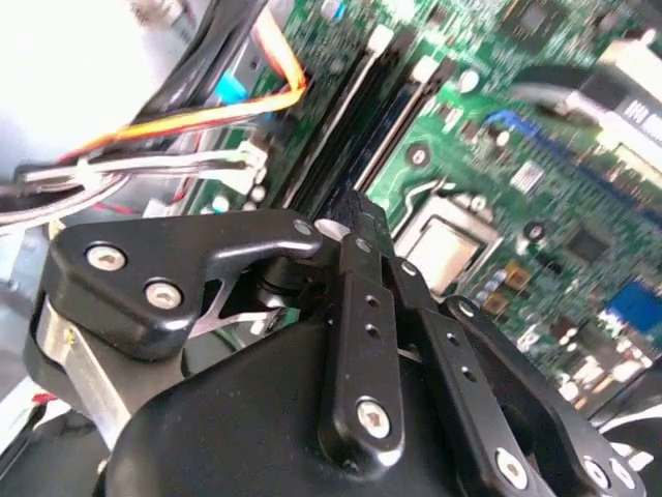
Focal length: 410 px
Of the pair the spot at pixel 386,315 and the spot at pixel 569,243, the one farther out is the spot at pixel 569,243.
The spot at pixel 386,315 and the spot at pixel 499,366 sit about 1.4 inches from each other.
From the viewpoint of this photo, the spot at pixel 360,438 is 2.4 inches away.
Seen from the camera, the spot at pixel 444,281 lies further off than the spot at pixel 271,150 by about 1.4 inches.
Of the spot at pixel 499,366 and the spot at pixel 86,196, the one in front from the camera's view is the spot at pixel 499,366.
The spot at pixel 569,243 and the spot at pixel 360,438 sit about 7.8 inches from each other.
